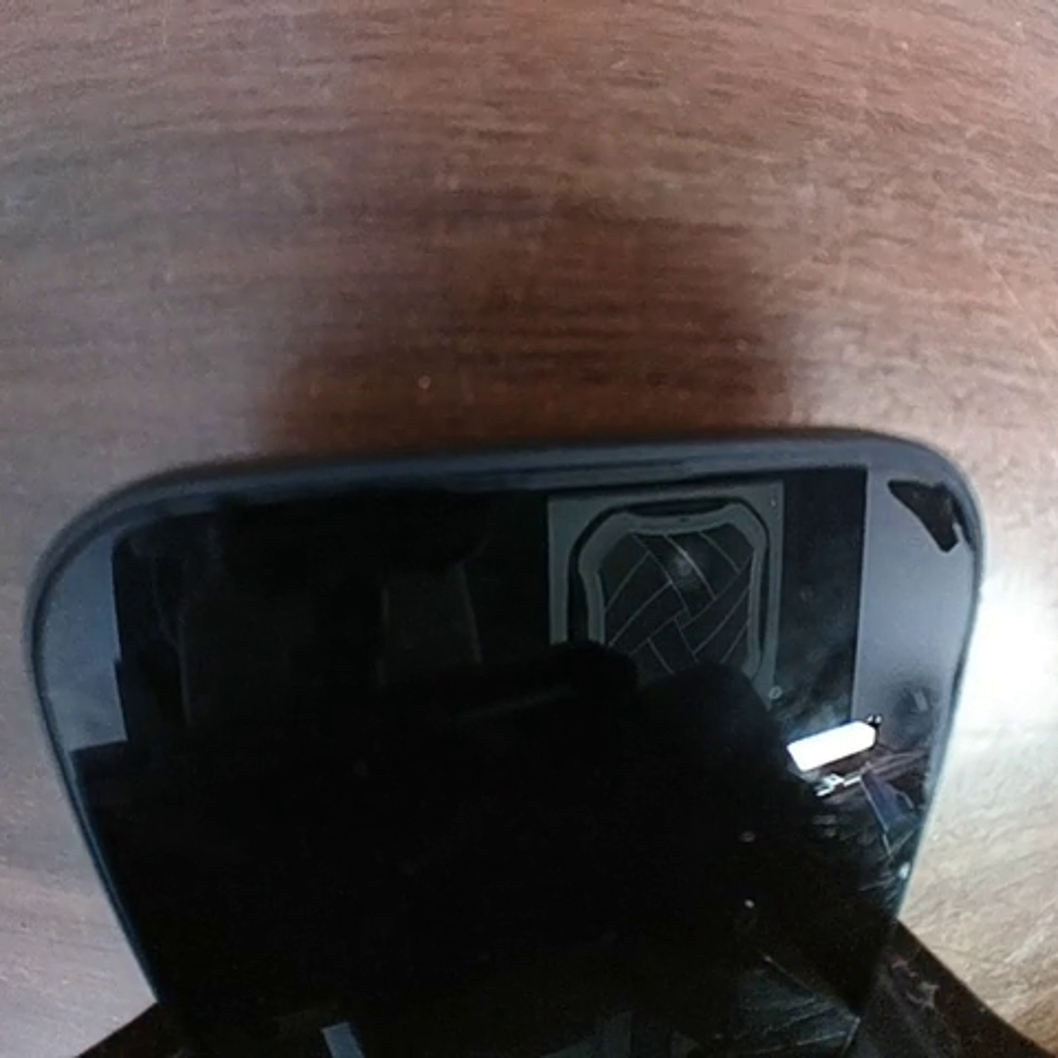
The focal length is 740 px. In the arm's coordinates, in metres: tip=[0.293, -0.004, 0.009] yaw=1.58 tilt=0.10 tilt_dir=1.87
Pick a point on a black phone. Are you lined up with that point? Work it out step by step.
Black phone: pixel (536, 750)
Going straight down, the gripper lands at: (563, 907)
Gap right in the picture ≈ -0.005 m
Gap up in the picture ≈ 0.043 m
Picture right, in the arm's axes = (cos(yaw), sin(yaw)) = (cos(1.58), sin(1.58)) = (-0.009, 1.000)
Picture up, in the arm's axes = (-sin(yaw), cos(yaw)) = (-1.000, -0.009)
Move = gap right × picture right + gap up × picture up = -0.005 × (-0.009, 1.000) + 0.043 × (-1.000, -0.009) = (-0.043, -0.005) m
Goal = tip + move = (0.293, -0.004) + (-0.043, -0.005) = (0.250, -0.009) m
Length of the move = √((-0.043)² + (-0.005)²) = 0.043 m
Lined up (within 0.02 m)? 0.043 ≥ 0.02, so no
